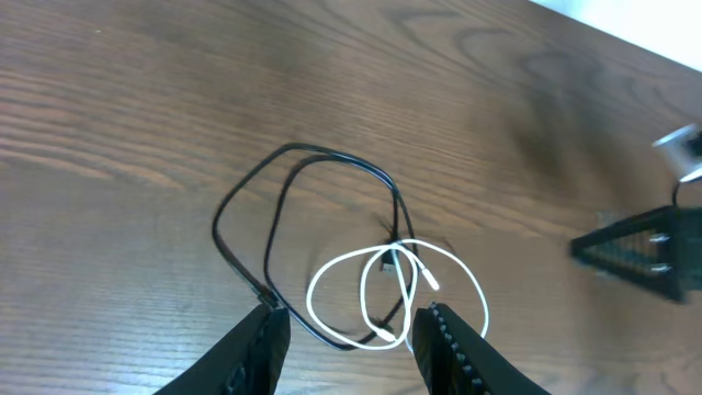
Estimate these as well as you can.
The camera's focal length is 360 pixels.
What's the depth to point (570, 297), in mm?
490 mm
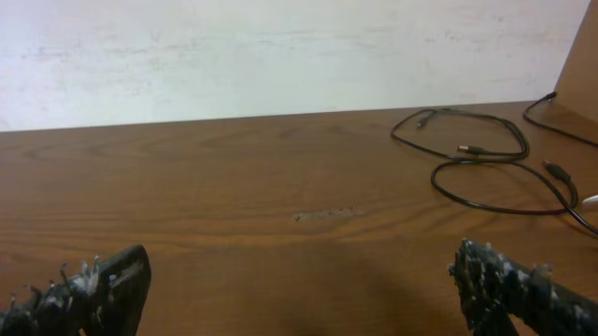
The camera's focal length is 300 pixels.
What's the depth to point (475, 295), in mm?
85 mm
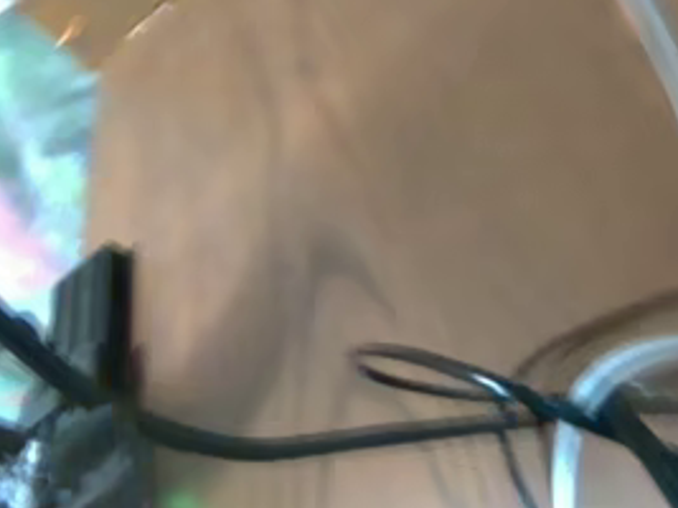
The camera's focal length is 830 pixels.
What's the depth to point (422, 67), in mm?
533 mm
